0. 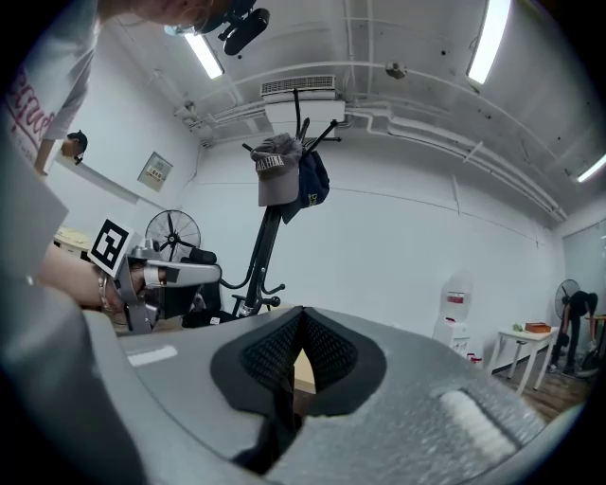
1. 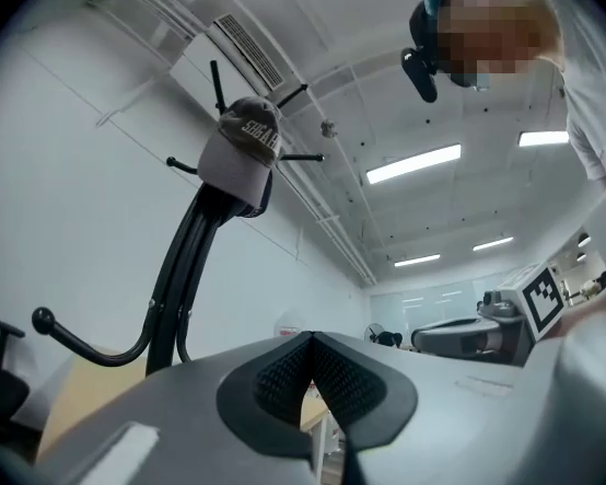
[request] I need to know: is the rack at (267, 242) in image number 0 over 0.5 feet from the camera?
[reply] yes
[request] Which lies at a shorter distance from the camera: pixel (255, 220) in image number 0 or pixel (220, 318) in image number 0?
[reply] Closer: pixel (220, 318) in image number 0
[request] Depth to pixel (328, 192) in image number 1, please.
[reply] Somewhere near 8.7 feet.
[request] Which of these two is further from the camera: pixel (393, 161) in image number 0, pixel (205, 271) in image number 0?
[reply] The farther one is pixel (393, 161) in image number 0.
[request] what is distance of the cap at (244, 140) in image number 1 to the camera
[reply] Around 0.7 feet.
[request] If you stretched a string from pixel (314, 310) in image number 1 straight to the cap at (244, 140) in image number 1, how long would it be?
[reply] About 8.3 feet.
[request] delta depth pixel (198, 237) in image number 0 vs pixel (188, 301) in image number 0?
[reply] Depth difference is 5.1 feet.
